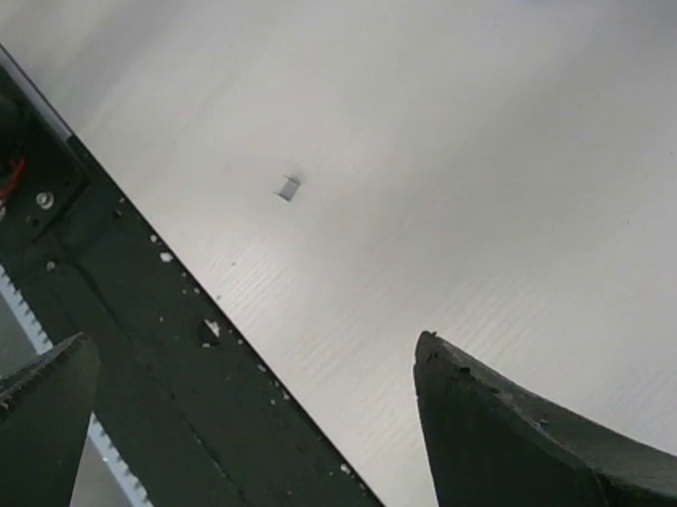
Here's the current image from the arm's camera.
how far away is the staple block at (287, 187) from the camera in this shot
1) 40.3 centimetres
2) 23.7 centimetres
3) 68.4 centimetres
1
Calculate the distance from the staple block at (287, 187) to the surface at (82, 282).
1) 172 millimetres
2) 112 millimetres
1
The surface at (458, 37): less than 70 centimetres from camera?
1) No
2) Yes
2
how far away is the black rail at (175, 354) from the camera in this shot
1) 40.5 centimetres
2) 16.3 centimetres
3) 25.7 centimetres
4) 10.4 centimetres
1
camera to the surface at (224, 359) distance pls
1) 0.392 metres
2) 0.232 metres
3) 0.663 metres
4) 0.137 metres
1
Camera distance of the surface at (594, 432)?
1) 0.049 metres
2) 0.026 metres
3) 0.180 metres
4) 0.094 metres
4
